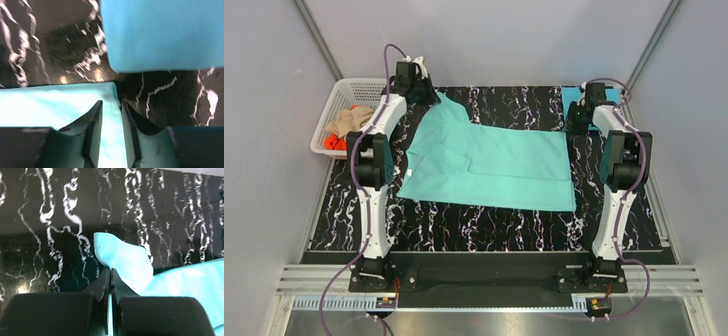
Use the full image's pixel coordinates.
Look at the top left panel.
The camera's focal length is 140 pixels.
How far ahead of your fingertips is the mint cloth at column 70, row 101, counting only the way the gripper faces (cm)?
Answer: 1.9 centimetres
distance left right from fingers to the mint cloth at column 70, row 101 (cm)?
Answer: Left by 5.5 centimetres
